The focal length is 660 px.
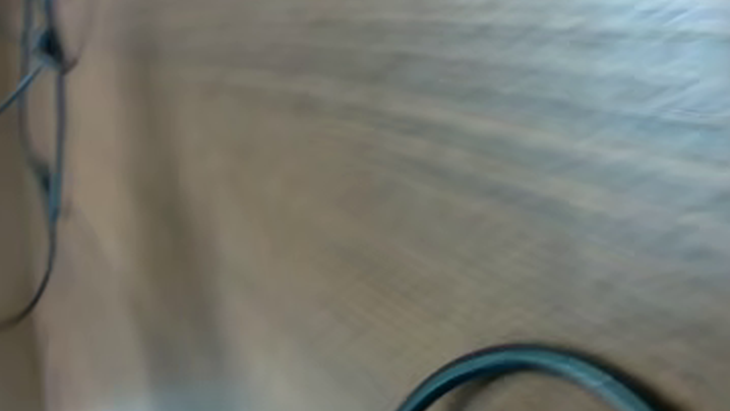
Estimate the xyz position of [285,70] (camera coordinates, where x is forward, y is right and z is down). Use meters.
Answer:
(0.139, -0.016, -0.028)

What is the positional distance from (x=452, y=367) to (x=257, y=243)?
0.077 metres

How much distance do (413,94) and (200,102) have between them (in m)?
0.102

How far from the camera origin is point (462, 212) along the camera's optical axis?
9.3cm

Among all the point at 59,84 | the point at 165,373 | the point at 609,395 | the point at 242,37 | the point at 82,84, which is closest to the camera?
the point at 609,395

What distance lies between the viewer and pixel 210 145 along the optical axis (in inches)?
7.26

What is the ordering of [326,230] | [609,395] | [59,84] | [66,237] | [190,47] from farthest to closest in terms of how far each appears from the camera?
1. [66,237]
2. [59,84]
3. [190,47]
4. [326,230]
5. [609,395]

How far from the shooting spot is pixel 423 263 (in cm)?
10.3

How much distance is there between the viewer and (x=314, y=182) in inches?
5.23

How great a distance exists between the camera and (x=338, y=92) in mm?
121

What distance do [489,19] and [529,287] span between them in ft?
0.115

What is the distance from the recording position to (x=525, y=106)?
0.263 feet

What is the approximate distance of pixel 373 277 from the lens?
0.117m

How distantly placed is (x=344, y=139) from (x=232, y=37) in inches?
2.28

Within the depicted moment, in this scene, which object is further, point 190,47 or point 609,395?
point 190,47

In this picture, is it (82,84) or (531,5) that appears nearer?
(531,5)

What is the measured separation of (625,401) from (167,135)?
180mm

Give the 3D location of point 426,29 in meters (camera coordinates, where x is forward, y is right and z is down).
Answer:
(0.096, 0.009, -0.026)

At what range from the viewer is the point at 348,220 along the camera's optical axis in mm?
122

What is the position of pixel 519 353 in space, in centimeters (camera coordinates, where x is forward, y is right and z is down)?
(8.5, 2.0, 1.9)

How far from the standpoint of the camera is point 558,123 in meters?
0.076

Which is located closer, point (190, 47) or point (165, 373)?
point (190, 47)

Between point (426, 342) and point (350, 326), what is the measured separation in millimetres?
24
